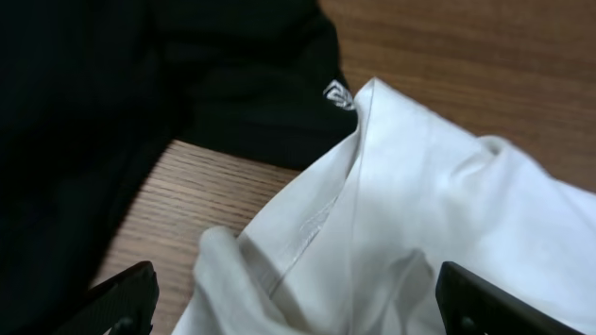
Report the depth value at the spot at pixel (576, 72). (Unit: m)
Answer: 0.159 m
Can you tell if the spot at pixel (270, 236) is more than 0.2 m away from the camera? Answer yes or no.
Answer: No
How far are the spot at pixel (570, 15) and the spot at pixel (196, 296) from each other? (Unit: m)
Answer: 0.238 m
The spot at pixel (374, 23) or the spot at pixel (196, 296): which one is farther away from the camera?
Answer: The spot at pixel (374, 23)
how far away is the spot at pixel (303, 87) from the camera in this shot
(Unit: m)
Answer: 0.132 m
Find the distance between the spot at pixel (228, 277) and the camera. (Unit: m)
Answer: 0.114 m
0.09 m — is the spot at pixel (570, 15) closer than that to the camera? Answer yes or no.
Answer: No
